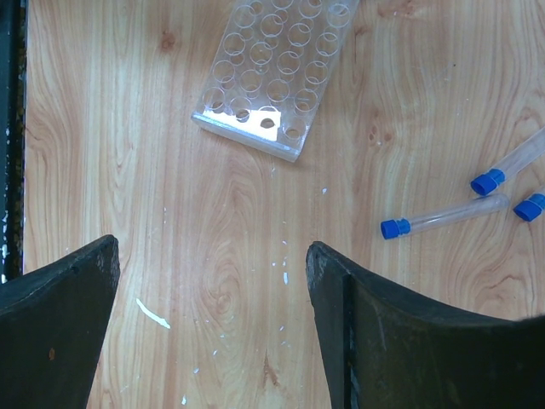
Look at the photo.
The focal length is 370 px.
Q1. Does the blue cap located at 529,209 lie within pixel columns width / 2 to width? Answer in JSON.
A1. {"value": "yes"}

Q2. Would the tiny blue-capped tube located at 491,204 be cut away before the middle if you cropped the photo bit by bit from its right side? Answer in JSON.
A2. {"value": "yes"}

Q3. From the camera's perspective, if the gripper moves sideways to knock the tiny blue-capped tube located at 491,204 aside, is the gripper side closest to the tiny blue-capped tube located at 491,204 its left or right? Answer in JSON.
A3. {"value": "right"}

